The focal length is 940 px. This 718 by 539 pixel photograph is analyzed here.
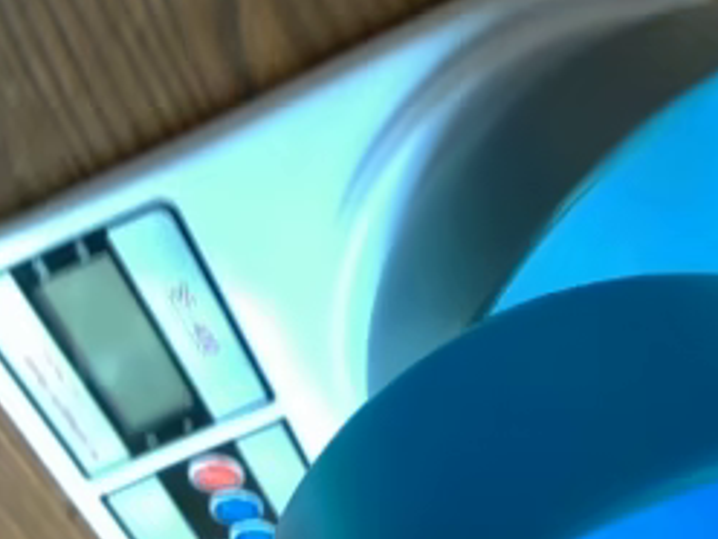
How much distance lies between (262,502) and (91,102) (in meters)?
0.122

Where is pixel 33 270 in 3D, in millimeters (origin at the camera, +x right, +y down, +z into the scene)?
(-75, 0, 211)

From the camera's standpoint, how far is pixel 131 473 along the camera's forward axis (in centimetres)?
24.9

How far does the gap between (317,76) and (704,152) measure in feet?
0.317

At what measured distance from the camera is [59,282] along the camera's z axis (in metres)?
0.214

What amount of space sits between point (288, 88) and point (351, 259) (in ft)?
0.141

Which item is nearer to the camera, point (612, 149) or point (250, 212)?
point (612, 149)

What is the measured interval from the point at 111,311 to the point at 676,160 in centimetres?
14.1

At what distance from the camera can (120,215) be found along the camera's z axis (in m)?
0.210

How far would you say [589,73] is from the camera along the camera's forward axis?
17.3 cm

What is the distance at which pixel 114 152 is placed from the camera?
0.223m

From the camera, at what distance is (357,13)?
0.754 feet

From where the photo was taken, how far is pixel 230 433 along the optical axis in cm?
25.0

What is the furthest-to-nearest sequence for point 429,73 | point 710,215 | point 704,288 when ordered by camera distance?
point 710,215
point 429,73
point 704,288

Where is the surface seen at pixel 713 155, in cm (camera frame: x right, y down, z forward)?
(8.6, -2.8, 23.7)

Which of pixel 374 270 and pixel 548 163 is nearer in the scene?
pixel 548 163

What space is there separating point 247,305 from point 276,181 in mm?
33

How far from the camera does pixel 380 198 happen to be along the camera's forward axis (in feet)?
0.708

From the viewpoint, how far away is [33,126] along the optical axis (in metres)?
0.212

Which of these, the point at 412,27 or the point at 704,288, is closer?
the point at 704,288

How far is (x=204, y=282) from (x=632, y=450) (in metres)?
0.167

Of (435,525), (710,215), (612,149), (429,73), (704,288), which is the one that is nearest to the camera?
(435,525)

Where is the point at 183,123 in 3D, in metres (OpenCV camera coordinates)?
(-0.043, -0.036, 0.226)
